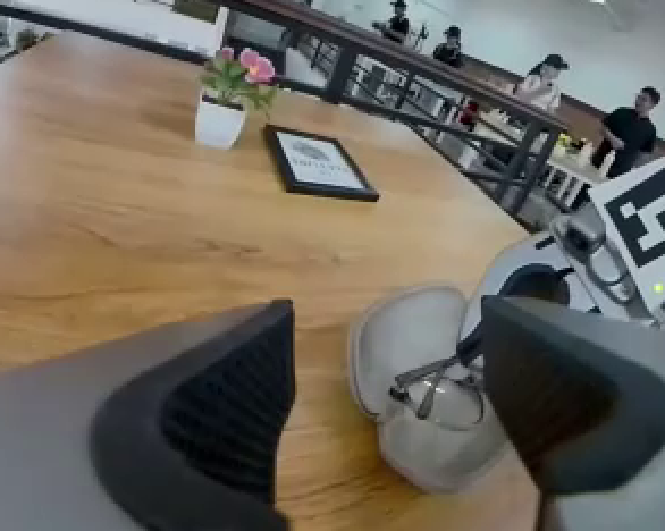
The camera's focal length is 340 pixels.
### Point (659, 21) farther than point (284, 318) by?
Depth difference is 230.4 cm.

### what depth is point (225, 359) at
Somewhere near 8.0 cm.

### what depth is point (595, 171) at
Depth: 206.5 cm.

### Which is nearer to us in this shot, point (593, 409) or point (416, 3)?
That's point (593, 409).

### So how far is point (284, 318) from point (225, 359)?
roughly 2.6 cm

